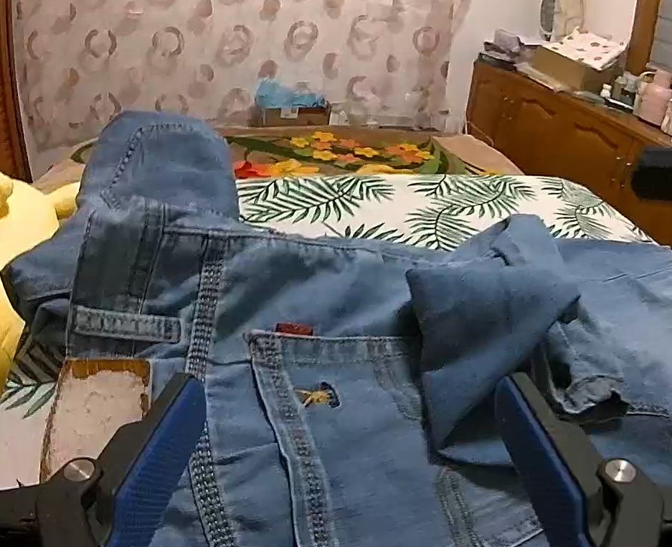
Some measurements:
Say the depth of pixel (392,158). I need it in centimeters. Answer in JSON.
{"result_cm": 124.4}
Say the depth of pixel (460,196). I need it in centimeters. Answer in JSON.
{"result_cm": 47.9}
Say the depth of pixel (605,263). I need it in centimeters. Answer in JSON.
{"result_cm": 37.1}
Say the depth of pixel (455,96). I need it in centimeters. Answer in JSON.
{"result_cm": 214.3}
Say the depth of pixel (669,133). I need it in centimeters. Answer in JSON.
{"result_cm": 127.6}
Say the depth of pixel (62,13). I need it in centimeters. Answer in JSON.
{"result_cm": 143.0}
